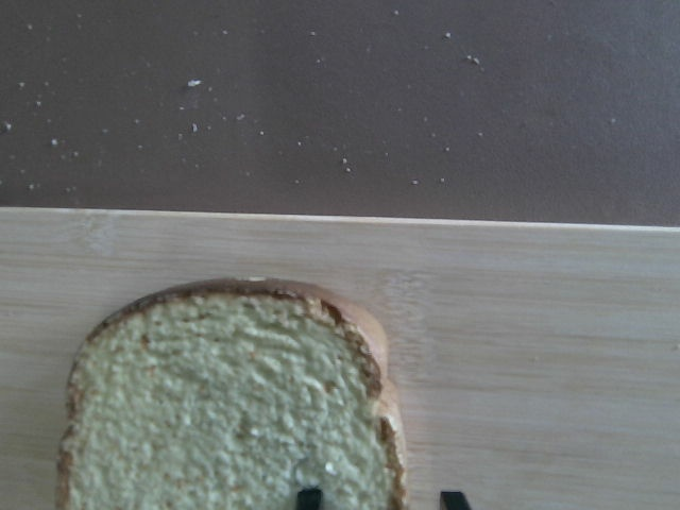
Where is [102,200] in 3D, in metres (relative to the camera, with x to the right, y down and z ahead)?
(-0.094, -0.021, 0.194)

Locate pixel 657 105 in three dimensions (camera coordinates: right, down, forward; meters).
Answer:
(0.110, -0.051, 0.170)

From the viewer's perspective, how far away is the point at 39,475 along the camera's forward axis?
17.8 cm

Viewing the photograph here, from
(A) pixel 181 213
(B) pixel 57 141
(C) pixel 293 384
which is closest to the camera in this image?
(C) pixel 293 384

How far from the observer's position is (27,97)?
0.20 meters

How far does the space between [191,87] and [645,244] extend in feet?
0.56

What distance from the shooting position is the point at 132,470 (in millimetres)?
153

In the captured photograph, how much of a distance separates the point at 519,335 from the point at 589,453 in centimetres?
4.5

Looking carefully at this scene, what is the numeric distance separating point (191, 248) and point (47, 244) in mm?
55

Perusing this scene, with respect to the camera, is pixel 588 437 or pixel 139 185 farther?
pixel 139 185

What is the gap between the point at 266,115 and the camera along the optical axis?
0.609ft

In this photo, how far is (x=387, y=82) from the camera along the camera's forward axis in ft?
0.59

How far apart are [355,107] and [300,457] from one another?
122mm

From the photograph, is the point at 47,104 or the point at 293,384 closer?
the point at 293,384

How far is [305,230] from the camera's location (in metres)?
0.17

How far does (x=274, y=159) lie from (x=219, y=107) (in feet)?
0.10

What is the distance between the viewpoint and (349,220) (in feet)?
0.55

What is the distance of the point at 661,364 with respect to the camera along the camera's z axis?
158 mm

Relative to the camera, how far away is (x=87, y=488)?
0.15 meters

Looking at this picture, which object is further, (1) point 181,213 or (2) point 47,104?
(2) point 47,104

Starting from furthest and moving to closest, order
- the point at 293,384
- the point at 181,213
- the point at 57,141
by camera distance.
the point at 57,141
the point at 181,213
the point at 293,384

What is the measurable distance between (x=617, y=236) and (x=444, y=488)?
10.0 centimetres

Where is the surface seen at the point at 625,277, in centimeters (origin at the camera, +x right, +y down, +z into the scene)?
(9.1, 0.8, 15.8)
